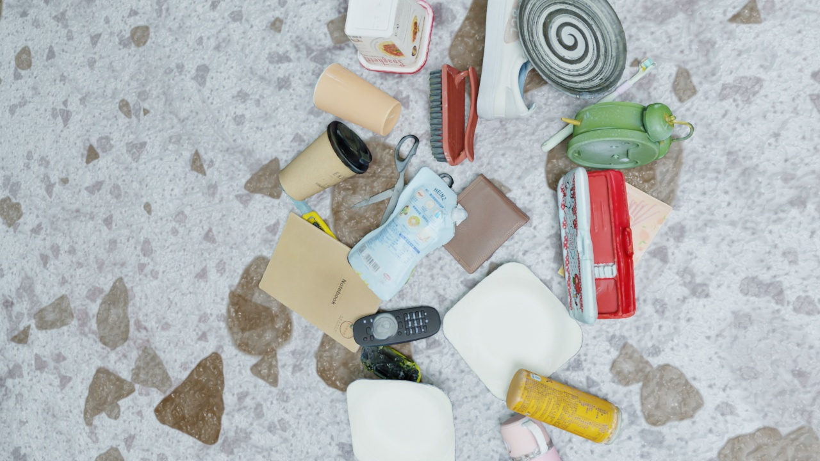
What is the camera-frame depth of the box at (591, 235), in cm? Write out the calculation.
Opposite edges: (580, 167), (594, 322)
Physical span parallel to the image plane ≈ 20.3 cm
Span in the image = √((594 - 580)² + (322 - 167)²) = 156 px
Focal length ≈ 590 px
Depth = focal length · physical span / span in the image = 590 · 20.3 / 156 = 76.8 cm
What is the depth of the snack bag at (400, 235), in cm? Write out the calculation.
Opposite edges: (452, 180), (365, 282)
Physical span parallel to the image plane ≈ 20.1 cm
Span in the image = √((452 - 365)² + (282 - 180)²) = 134 px
Depth = focal length · physical span / span in the image = 590 · 20.1 / 134 = 88.5 cm
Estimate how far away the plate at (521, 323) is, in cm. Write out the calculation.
Opposite edges: (474, 286), (550, 376)
Physical span parallel to the image plane ≈ 17.0 cm
Span in the image = √((550 - 474)² + (376 - 286)²) = 118 px
Depth = focal length · physical span / span in the image = 590 · 17.0 / 118 = 85.0 cm
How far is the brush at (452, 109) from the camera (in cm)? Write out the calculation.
Opposite edges: (453, 67), (453, 165)
Physical span parallel to the image plane ≈ 14.7 cm
Span in the image = 165 - 67 = 98 px
Depth = focal length · physical span / span in the image = 590 · 14.7 / 98 = 88.5 cm
